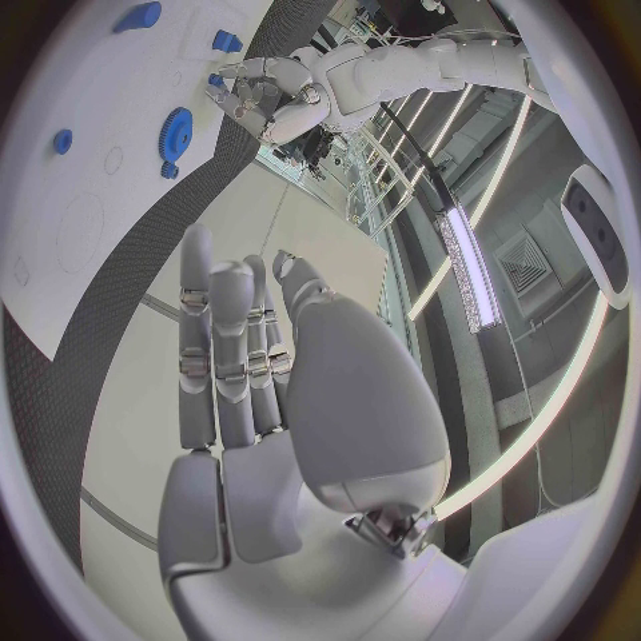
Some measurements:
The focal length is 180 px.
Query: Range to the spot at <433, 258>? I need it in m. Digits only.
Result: 2.088
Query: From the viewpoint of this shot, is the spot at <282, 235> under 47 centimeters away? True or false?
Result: false
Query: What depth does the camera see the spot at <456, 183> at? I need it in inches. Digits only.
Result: 82.6
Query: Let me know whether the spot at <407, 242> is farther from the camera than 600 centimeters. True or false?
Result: false
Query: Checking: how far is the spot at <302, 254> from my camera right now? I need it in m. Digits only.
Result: 1.078
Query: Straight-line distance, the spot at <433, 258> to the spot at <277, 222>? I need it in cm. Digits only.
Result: 214.6
